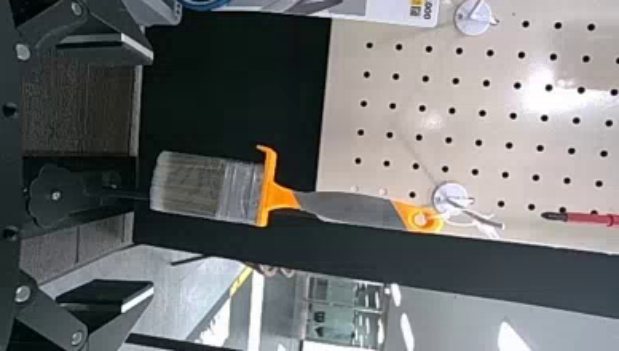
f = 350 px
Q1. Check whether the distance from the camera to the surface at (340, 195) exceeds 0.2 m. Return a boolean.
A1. true

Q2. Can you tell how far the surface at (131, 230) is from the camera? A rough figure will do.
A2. approximately 0.51 m

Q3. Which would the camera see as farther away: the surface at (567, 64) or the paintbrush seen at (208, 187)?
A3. the surface at (567, 64)

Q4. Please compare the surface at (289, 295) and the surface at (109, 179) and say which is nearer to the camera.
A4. the surface at (109, 179)

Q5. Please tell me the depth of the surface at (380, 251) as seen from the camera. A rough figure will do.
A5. approximately 0.45 m

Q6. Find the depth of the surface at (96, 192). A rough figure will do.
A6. approximately 0.43 m

